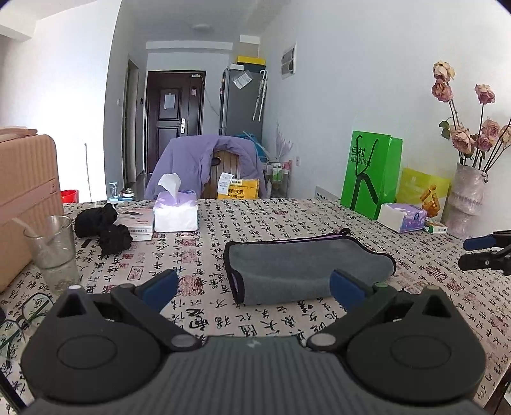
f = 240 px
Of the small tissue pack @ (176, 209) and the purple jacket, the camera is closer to the small tissue pack.
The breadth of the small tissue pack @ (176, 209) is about 0.10 metres.
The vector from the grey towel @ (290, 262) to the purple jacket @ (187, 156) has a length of 0.85 metres.
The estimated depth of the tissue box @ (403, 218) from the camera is 0.58 metres.
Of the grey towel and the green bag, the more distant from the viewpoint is the green bag.
